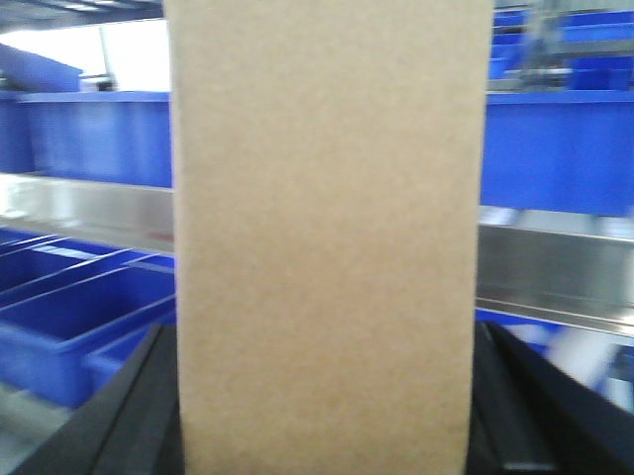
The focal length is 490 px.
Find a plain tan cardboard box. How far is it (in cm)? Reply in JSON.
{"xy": [329, 114], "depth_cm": 7.0}
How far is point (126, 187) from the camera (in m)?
0.704
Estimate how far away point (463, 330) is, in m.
0.079
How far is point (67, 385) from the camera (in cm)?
101.6
